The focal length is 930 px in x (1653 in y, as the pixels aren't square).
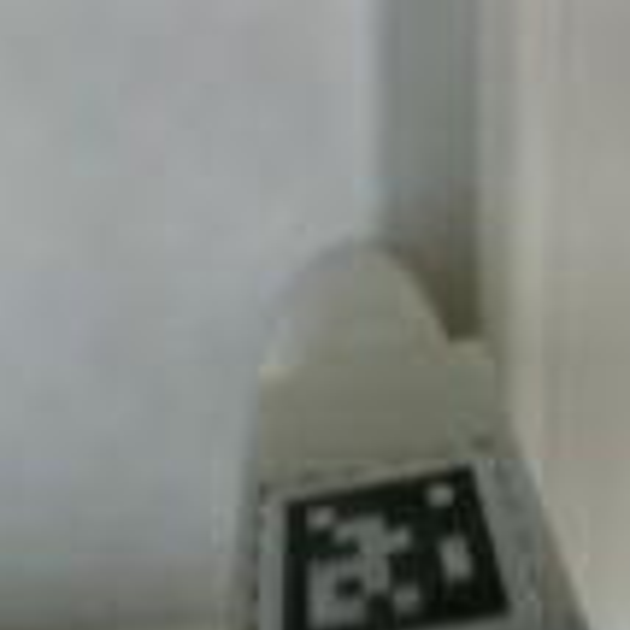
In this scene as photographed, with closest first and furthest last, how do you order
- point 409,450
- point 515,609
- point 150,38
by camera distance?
1. point 515,609
2. point 409,450
3. point 150,38

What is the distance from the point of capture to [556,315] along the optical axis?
0.12m

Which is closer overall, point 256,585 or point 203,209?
point 256,585

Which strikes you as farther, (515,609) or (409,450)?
(409,450)

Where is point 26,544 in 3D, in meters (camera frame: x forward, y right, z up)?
(0.152, -0.046, -0.021)

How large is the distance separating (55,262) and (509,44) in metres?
0.07

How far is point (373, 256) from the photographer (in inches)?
5.69

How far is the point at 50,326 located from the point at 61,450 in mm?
12

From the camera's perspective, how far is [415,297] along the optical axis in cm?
14.1

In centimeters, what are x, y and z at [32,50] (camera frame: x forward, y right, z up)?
(14.1, -4.2, 2.2)

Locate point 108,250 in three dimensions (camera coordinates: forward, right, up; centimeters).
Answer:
(14.6, -3.2, 0.6)

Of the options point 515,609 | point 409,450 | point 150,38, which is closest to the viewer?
point 515,609

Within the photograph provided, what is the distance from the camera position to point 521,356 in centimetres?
12.5

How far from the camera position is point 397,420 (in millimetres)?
110

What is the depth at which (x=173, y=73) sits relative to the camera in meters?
0.14

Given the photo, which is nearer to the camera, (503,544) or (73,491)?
(503,544)

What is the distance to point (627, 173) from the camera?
0.12 metres

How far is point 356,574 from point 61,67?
0.08 m

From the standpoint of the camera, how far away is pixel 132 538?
153 millimetres

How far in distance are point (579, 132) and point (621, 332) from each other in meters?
0.02

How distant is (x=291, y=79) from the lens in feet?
0.47
